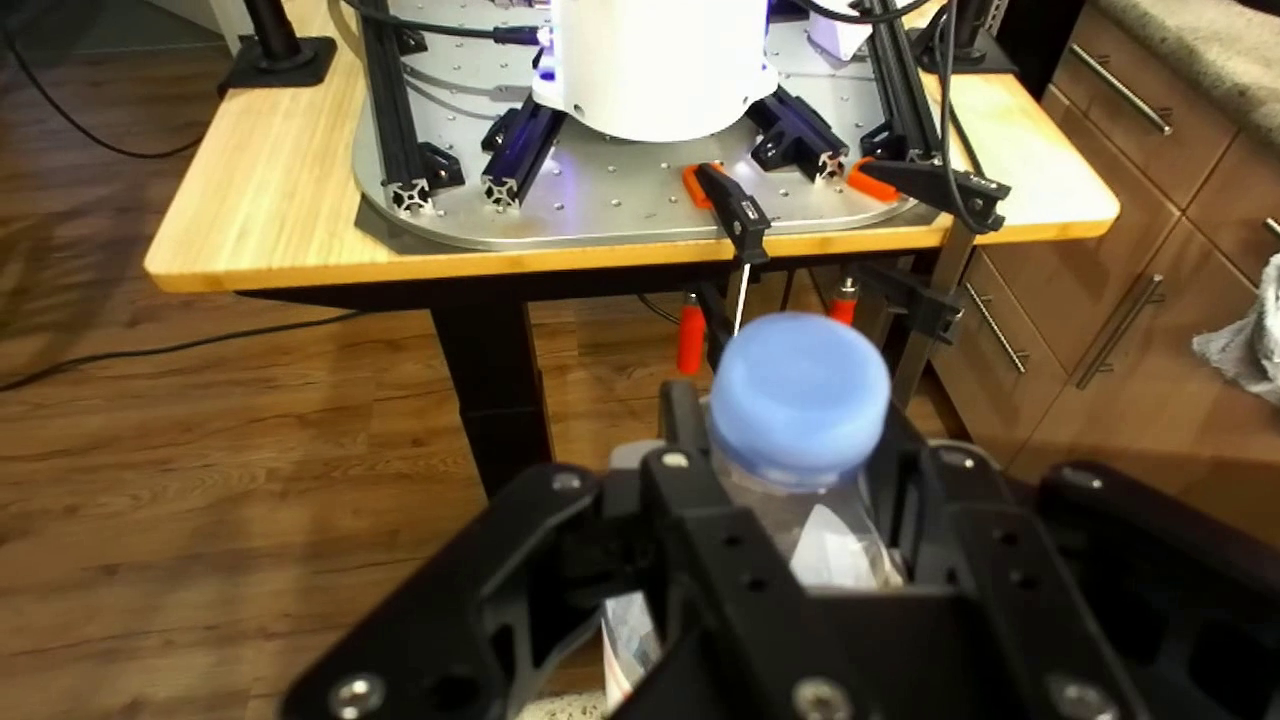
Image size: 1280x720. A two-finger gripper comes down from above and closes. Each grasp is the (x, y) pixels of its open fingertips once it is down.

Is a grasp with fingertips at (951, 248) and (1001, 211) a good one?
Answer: Yes

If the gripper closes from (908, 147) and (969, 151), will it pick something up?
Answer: Yes

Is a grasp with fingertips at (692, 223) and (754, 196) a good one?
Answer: Yes

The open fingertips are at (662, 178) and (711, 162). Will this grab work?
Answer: No

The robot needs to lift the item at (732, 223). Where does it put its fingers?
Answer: [[694, 238], [775, 212]]

